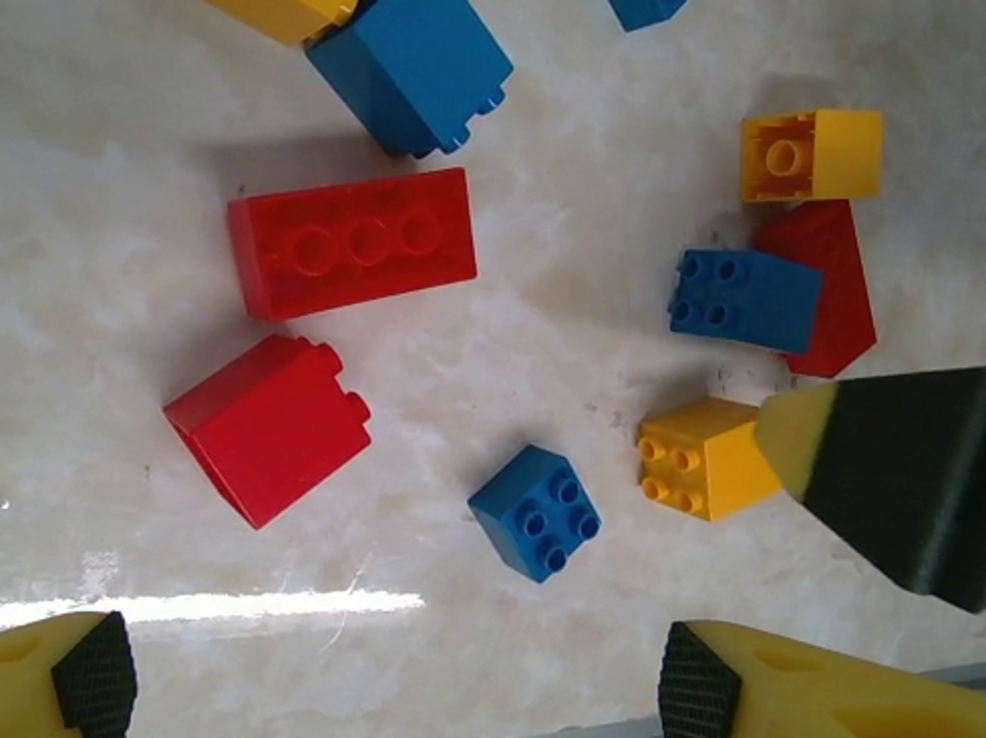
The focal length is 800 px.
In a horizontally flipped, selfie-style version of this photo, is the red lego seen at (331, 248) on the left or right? Right
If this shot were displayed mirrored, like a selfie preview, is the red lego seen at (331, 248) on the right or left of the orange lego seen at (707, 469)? Right
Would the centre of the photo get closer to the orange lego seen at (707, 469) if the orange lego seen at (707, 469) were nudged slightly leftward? Yes
